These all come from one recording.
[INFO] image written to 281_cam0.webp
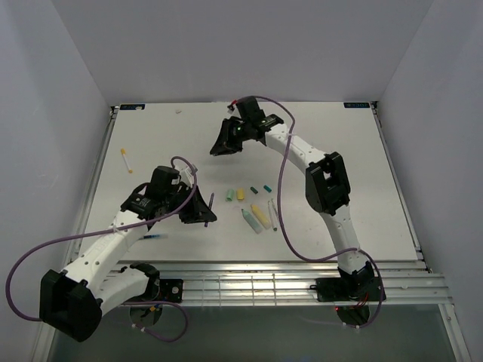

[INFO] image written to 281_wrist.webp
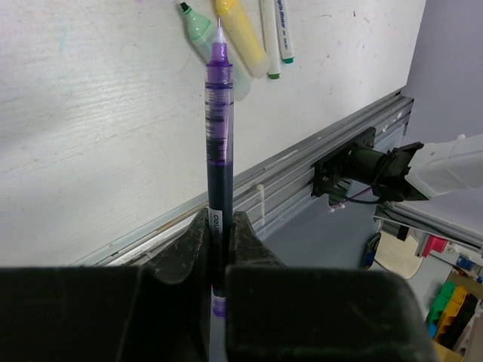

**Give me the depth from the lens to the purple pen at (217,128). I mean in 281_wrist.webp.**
I'd say 97 mm.

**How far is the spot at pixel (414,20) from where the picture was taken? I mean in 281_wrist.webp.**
It's about 550 mm away.

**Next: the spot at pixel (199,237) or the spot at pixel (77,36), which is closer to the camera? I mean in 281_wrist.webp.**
Looks like the spot at pixel (199,237).

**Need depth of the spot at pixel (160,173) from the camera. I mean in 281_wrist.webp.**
Close to 276 mm.

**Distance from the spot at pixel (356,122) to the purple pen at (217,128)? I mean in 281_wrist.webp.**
They're about 501 mm apart.

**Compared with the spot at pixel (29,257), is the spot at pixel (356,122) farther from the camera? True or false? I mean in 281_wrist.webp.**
true

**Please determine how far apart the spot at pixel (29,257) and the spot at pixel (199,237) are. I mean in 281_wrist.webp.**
187 mm or so.

